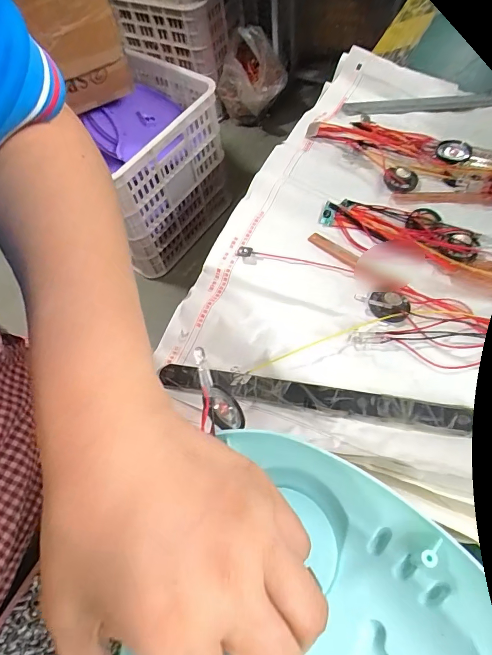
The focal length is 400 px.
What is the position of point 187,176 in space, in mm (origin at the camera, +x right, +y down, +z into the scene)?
(-163, -418, 1103)

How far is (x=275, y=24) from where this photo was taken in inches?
75.52

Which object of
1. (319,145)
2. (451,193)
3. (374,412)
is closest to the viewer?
(374,412)

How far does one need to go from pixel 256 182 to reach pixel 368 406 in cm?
20.3

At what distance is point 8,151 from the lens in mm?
197

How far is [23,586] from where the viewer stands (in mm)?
223

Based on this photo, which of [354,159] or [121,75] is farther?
[121,75]

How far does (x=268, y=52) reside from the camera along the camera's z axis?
138.4 centimetres

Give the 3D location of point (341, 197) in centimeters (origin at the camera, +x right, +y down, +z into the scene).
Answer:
(8.0, -10.8, 33.3)

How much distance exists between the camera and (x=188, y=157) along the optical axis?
3.507 ft

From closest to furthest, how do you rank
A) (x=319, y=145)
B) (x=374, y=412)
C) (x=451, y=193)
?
(x=374, y=412) → (x=451, y=193) → (x=319, y=145)

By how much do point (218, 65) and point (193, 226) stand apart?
66.7 cm

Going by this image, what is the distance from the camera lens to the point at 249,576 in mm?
135

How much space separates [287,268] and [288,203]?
6.3 centimetres

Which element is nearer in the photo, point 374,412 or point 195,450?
point 195,450

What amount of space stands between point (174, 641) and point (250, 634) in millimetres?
26

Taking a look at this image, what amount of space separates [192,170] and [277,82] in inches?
25.22

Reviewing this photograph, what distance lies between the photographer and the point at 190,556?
5.17 inches

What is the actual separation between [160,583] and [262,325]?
188 mm

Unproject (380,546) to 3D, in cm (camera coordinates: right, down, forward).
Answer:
(6.2, 10.2, 18.5)

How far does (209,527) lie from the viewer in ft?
0.456

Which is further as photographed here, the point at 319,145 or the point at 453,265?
the point at 319,145

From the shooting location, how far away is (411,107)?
40.2 cm
